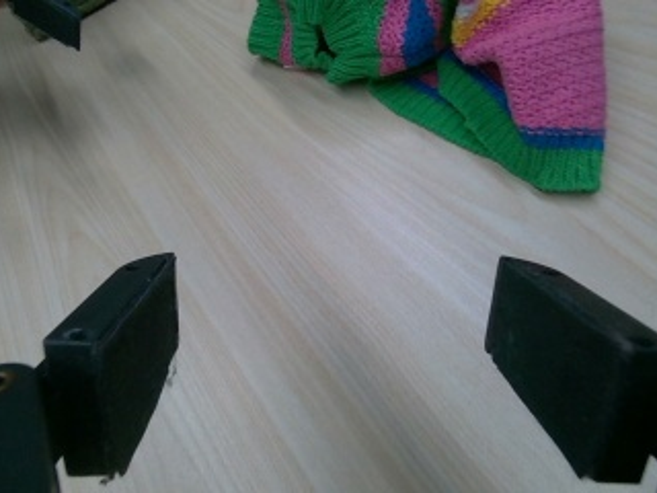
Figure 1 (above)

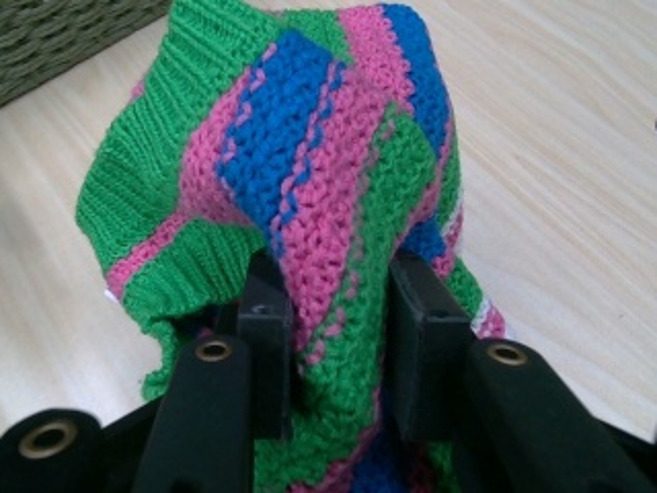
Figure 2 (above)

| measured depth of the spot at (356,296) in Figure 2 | 3 inches. |
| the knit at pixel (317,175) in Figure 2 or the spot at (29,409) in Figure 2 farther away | The spot at (29,409) in Figure 2. |
